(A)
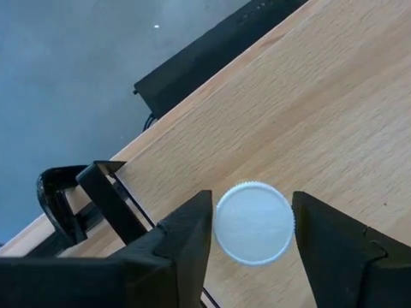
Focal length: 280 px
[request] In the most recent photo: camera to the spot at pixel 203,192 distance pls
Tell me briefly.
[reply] It's 4.0 inches away.
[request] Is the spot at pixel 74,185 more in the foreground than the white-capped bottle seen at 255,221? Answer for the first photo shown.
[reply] no
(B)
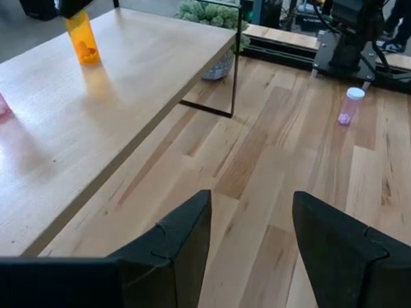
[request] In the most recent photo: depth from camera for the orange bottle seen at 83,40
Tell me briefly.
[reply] It's about 11.9 inches away.
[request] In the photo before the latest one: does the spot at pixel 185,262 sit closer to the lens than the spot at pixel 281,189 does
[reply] yes
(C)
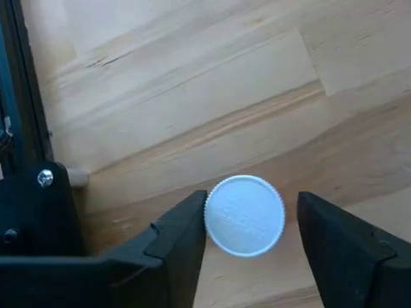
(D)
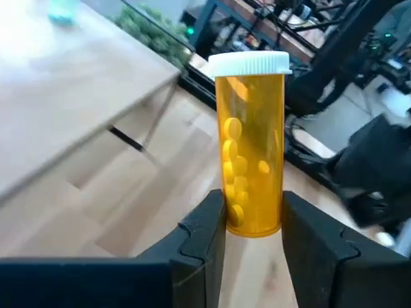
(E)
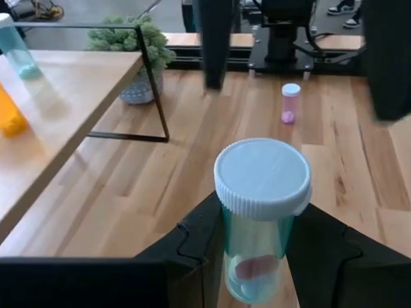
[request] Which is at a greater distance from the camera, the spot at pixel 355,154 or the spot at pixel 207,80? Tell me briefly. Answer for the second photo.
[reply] The spot at pixel 207,80, it's more distant.
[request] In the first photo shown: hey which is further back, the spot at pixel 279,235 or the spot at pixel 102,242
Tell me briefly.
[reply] The spot at pixel 102,242 is further away.
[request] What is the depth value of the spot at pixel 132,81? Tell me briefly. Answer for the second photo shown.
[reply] Roughly 11.4 inches from the viewpoint.
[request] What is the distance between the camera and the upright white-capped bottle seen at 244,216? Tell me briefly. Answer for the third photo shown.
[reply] Close to 3.6 inches.
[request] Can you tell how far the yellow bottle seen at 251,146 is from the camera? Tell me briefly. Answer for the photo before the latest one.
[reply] 3.6 inches.
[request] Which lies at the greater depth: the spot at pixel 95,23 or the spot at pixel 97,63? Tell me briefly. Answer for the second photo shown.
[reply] The spot at pixel 95,23.
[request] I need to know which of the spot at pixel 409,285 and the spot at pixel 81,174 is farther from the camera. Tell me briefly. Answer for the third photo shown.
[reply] The spot at pixel 81,174 is further.
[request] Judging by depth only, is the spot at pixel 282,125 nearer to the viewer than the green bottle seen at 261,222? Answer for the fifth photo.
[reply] no
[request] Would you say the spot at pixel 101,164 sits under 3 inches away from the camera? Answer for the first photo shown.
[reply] no
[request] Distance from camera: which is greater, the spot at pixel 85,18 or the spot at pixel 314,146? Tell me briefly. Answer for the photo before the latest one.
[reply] That's the spot at pixel 314,146.
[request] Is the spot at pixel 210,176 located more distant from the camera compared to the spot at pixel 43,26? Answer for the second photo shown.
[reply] no
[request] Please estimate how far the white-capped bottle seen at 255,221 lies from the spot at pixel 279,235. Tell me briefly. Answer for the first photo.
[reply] Looks like 0.4 inches.
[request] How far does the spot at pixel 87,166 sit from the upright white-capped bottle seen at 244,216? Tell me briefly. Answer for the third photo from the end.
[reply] I'd say 5.0 inches.
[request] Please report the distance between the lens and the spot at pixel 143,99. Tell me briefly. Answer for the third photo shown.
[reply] Approximately 6.9 inches.
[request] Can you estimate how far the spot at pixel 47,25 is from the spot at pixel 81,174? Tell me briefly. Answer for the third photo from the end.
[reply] It comes to 4.4 inches.
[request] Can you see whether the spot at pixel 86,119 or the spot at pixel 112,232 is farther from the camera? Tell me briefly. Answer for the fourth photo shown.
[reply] Looks like the spot at pixel 112,232.
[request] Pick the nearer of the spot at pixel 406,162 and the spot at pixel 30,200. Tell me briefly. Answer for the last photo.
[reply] the spot at pixel 30,200
